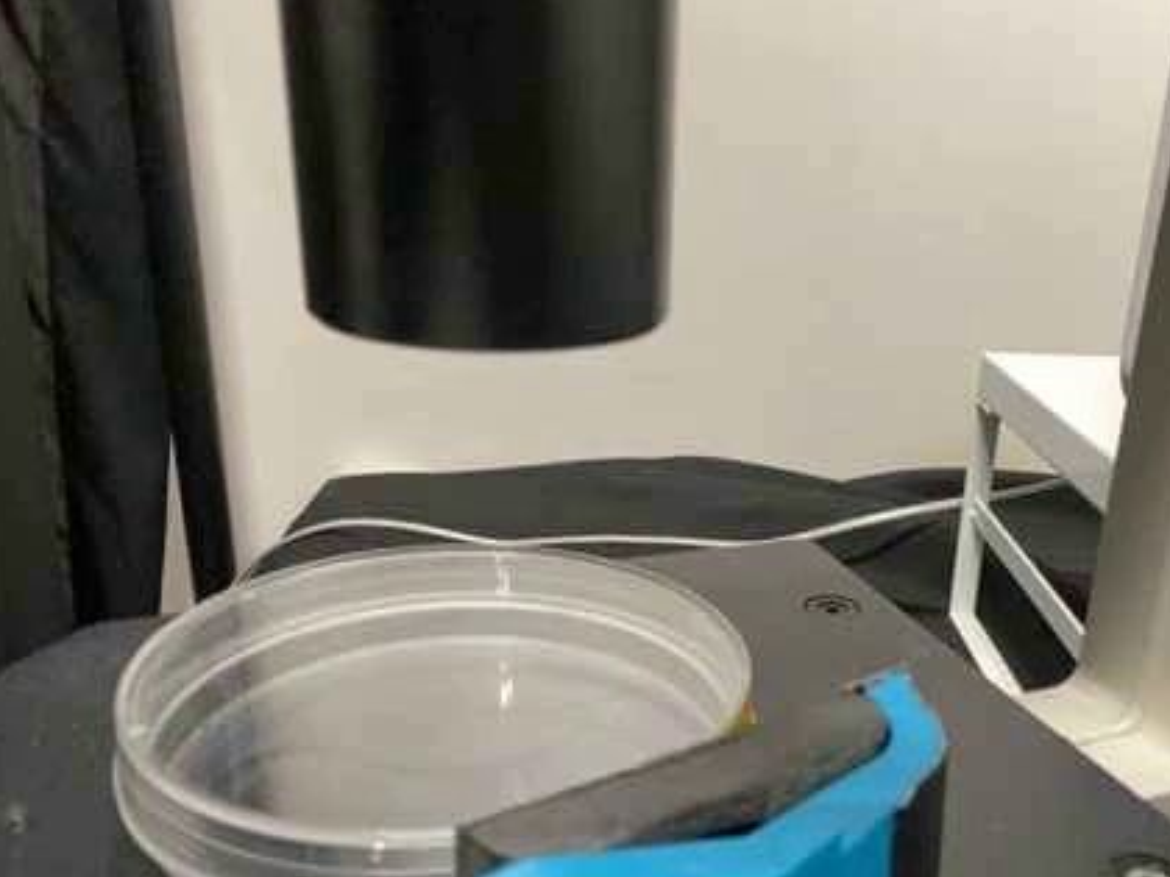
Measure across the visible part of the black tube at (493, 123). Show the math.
Physical size ≈ 3.9 cm
Opposite edges: (293, 123), (669, 123)
Apparent size = 669 − 293 = 376 px
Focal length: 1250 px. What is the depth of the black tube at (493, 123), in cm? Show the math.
Distance from the camera = focal length × physical size ÷ apparent size = 1250 × 3.9 ÷ 376 = 13.0 cm
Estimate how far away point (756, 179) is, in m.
0.698
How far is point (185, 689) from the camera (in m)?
0.165
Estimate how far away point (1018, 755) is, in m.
0.192
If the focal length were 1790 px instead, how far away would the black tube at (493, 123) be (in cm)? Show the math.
Distance from the camera = focal length × physical size ÷ apparent size = 1790 × 3.9 ÷ 376 = 18.6 cm
